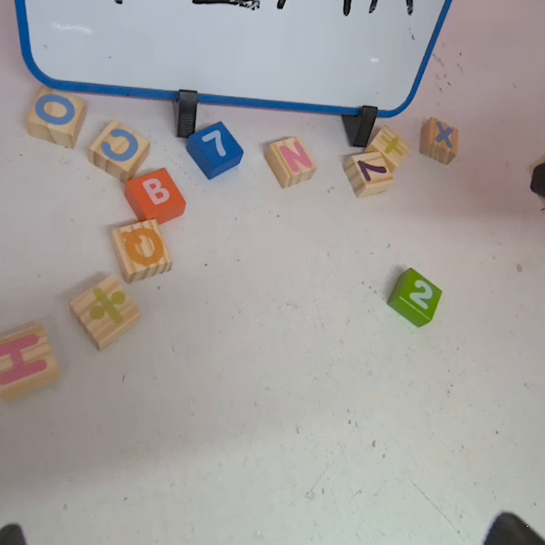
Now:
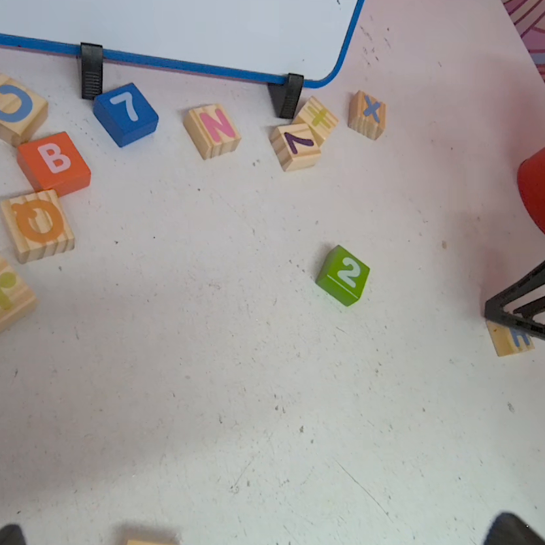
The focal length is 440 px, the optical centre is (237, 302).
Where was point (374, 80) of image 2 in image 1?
[446, 105]
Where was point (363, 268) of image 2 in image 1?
[435, 291]
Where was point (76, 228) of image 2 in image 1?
[172, 252]
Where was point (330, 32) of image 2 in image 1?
[404, 65]
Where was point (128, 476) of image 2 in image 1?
[216, 475]
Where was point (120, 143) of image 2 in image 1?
[209, 175]
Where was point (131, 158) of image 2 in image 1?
[218, 189]
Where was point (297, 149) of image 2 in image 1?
[370, 176]
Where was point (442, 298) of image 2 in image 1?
[516, 322]
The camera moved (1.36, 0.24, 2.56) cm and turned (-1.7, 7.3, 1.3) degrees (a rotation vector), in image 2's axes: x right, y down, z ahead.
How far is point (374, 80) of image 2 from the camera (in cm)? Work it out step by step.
Match in image 1: (446, 105)
Lens distortion: small, but non-square pixels can throw off triangulation
Estimated depth ≈ 42.4 cm
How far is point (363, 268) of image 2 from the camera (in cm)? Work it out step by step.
Match in image 1: (435, 291)
Lens distortion: small
With the camera's turn undone = (435, 291) rotated by (1.7, -7.3, -1.3) degrees = (371, 275)
Parallax in x = 371 - 363 = 8 px, too small to triangulate
Estimated depth ≈ 31.5 cm
